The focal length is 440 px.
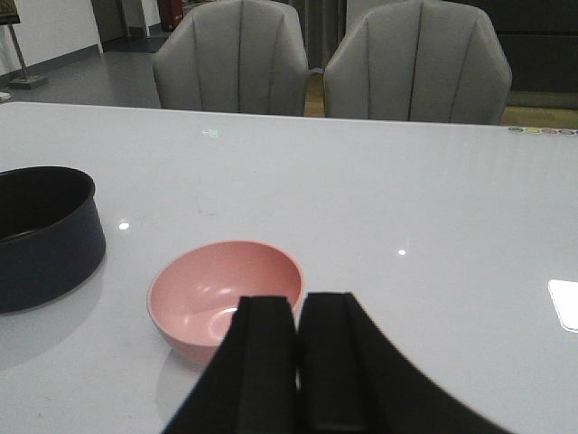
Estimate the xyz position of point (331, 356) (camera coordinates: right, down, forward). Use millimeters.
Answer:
(9, 29, 86)

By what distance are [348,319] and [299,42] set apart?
125.8 centimetres

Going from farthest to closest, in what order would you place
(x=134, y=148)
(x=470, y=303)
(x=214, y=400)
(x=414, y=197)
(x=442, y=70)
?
(x=442, y=70), (x=134, y=148), (x=414, y=197), (x=470, y=303), (x=214, y=400)

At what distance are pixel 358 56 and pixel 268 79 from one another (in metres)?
0.278

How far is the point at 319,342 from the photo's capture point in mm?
90

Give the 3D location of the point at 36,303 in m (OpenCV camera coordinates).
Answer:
(-0.252, 0.098, 0.452)

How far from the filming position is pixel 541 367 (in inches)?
14.69

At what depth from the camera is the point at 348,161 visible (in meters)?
0.726

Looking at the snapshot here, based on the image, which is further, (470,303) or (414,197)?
(414,197)

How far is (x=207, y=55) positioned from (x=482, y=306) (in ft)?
3.816

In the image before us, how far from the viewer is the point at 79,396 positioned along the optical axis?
362 mm

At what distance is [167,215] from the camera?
598mm

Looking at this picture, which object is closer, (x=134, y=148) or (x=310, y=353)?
(x=310, y=353)

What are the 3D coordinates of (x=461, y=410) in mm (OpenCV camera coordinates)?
(27, 32, 70)

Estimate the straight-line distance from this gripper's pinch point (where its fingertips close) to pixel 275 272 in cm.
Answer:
30.8

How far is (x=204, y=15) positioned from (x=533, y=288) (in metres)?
1.216

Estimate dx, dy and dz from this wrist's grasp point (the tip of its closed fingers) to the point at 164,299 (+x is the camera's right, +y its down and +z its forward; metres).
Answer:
(-0.109, 0.050, 0.274)

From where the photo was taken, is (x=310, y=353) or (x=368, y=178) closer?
(x=310, y=353)

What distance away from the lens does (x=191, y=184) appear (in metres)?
0.671

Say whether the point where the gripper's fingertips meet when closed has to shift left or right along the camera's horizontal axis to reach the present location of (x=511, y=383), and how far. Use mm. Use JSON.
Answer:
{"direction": "right", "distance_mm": 178}

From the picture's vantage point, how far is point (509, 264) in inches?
19.26

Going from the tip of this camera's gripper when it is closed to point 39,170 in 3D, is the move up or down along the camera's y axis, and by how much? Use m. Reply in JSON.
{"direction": "up", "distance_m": 0.076}

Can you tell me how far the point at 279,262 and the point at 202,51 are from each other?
1101 mm

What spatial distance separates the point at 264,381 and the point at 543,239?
54.2cm

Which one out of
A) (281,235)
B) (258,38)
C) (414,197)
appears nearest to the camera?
(281,235)

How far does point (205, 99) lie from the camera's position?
1410mm

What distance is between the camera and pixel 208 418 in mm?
70
